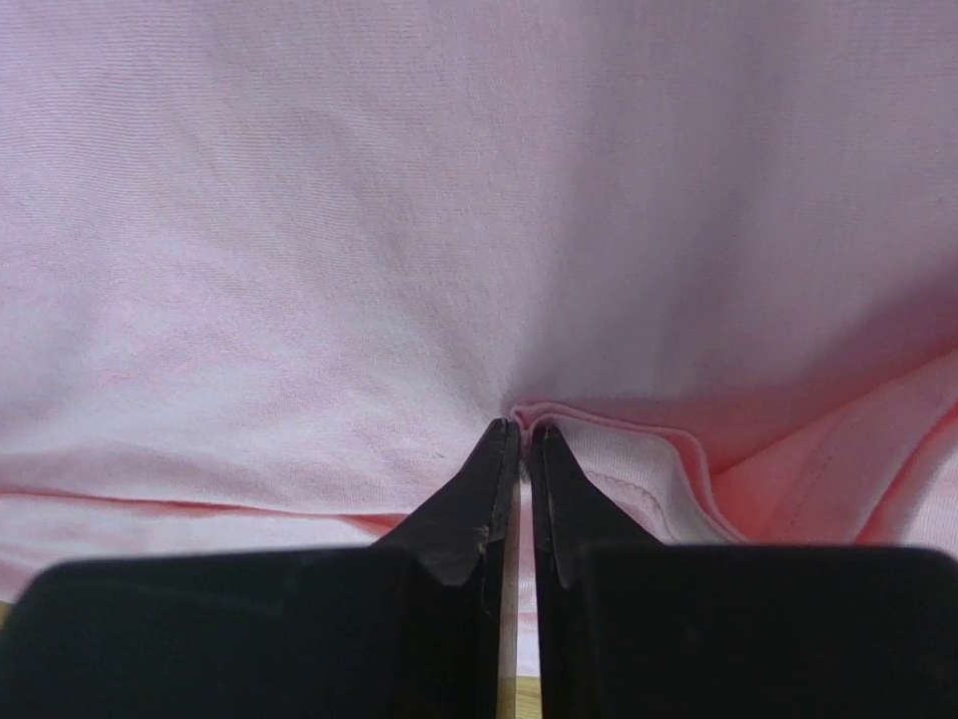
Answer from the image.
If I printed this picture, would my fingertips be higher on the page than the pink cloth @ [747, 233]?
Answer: no
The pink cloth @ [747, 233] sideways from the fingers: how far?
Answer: 3.6 cm to the right
